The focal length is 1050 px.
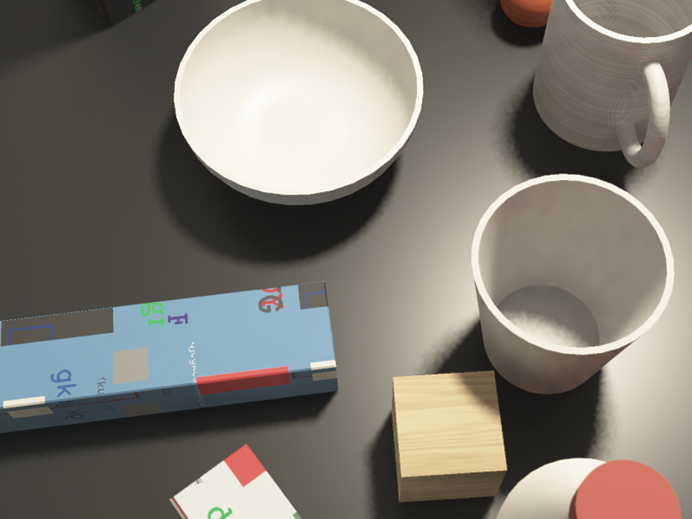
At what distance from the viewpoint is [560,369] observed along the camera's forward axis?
1.565ft

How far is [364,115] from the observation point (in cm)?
60.5

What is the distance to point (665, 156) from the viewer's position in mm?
593

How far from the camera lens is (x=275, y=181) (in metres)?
0.586

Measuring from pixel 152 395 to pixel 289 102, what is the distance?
198 mm

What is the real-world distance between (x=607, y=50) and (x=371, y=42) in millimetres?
141

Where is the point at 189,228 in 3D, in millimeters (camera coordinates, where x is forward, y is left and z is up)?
(580, 86, 17)

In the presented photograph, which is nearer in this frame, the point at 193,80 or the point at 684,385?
the point at 684,385

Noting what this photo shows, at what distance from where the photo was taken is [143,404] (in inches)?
20.39

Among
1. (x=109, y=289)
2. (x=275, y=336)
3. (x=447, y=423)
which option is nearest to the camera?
(x=447, y=423)

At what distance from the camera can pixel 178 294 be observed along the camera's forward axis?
0.562m

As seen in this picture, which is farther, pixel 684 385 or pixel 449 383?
pixel 684 385

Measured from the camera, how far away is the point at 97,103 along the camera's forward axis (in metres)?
0.619

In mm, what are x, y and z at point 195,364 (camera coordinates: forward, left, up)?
(506, 73, -51)

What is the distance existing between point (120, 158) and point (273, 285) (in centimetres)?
12.2

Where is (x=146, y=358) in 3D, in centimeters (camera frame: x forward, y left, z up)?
(50.8, 9.7, -4.8)

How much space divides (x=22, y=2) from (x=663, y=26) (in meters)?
0.388

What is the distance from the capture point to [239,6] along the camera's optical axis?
1.932 ft

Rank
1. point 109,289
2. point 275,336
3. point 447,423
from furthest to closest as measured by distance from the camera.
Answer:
point 109,289
point 275,336
point 447,423

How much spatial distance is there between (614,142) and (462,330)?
0.465 feet

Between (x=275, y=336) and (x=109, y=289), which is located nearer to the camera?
(x=275, y=336)

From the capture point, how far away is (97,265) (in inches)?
22.50

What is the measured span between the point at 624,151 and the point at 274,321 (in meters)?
0.212
